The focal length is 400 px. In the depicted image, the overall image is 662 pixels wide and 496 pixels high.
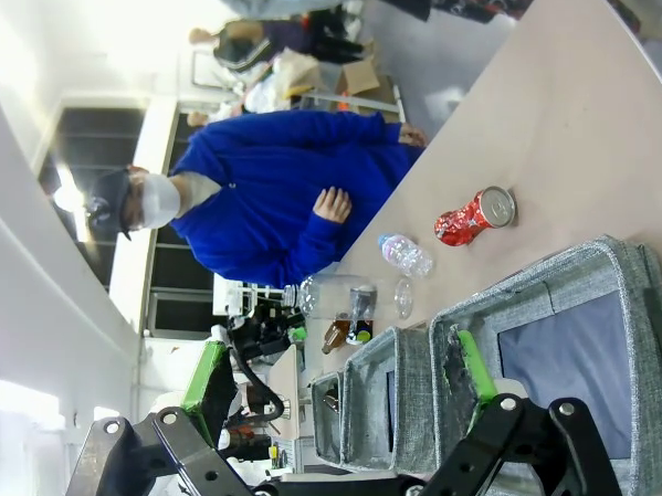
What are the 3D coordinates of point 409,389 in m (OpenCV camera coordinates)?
(0.108, 0.194, 0.526)

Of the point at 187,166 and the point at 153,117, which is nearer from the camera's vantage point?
the point at 187,166

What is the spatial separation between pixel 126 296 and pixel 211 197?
5216 millimetres

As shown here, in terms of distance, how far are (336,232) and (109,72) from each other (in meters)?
4.587

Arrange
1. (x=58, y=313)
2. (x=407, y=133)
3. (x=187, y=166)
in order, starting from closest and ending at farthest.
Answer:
(x=187, y=166), (x=407, y=133), (x=58, y=313)

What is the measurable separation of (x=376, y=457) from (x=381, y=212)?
52.5 cm

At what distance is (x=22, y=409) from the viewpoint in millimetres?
2076

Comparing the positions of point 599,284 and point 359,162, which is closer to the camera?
point 599,284

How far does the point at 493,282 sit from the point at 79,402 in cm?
390.6

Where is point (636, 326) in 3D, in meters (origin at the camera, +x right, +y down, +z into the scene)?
(0.219, 0.055, 0.227)

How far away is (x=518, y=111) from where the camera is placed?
1.515 feet

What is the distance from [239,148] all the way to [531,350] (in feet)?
2.916

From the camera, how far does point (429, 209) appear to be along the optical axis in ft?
2.257

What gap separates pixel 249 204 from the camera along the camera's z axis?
106.5 cm

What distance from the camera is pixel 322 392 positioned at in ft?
3.492

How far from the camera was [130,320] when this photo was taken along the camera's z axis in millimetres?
5353

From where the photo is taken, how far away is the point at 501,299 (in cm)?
40.6

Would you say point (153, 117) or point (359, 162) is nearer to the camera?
point (359, 162)

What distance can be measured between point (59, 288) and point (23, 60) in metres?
2.459

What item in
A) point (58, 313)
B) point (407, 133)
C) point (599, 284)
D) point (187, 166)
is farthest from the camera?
point (58, 313)

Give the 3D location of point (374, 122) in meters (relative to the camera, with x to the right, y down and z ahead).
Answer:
(0.128, -0.372, 1.150)

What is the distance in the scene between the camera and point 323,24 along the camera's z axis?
280.0 cm

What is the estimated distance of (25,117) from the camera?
3203 mm
